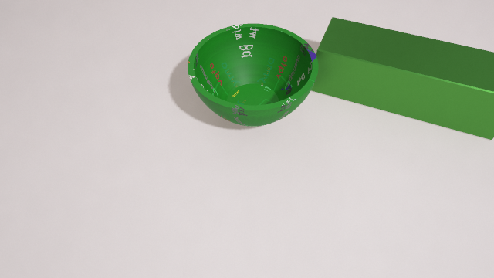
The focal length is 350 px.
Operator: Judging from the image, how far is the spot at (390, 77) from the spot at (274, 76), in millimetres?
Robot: 90 mm
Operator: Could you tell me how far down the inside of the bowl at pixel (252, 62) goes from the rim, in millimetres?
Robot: 42 mm
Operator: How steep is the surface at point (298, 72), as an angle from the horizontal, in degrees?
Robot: 64°
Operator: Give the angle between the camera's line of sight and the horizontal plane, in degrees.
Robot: 52°
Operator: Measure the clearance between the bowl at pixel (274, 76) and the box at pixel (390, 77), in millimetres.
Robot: 5 mm
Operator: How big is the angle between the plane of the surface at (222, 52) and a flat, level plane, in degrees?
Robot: 67°
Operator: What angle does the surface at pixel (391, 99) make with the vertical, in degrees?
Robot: 0°
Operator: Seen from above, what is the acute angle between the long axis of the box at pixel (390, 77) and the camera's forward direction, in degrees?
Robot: 67°
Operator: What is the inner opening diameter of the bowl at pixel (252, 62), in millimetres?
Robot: 85 mm
